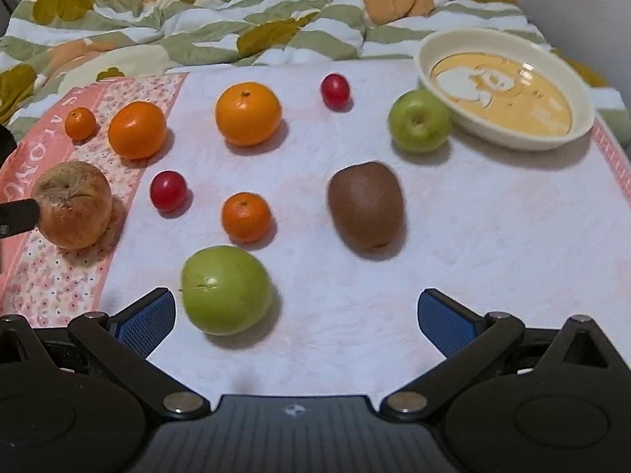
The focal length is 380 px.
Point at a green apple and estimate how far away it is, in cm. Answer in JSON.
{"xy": [227, 287], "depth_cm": 20.5}
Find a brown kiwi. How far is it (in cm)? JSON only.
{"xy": [366, 202], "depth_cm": 24.6}
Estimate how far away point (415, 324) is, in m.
0.224
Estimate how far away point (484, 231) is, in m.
0.260
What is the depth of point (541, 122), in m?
0.318
